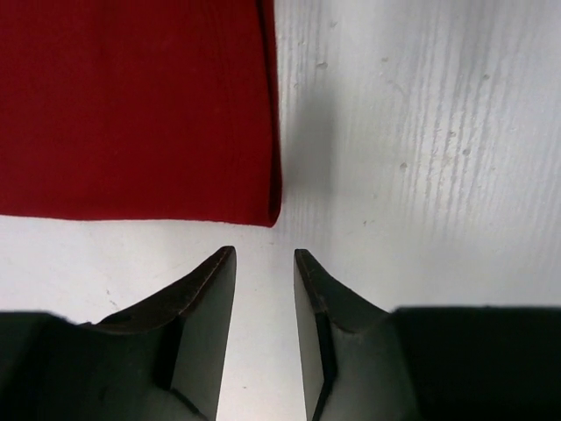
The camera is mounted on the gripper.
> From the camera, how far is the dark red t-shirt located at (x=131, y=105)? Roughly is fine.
About 176 mm.
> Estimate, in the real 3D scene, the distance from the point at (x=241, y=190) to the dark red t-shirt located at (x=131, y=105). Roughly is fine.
About 71 mm.
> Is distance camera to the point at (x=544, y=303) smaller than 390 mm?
Yes.
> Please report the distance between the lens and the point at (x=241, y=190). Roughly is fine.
About 182 mm.
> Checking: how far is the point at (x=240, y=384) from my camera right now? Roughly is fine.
About 258 mm.
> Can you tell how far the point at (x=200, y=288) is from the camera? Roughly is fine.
About 97 mm.
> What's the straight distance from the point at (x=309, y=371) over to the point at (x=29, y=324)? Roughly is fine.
About 84 mm.
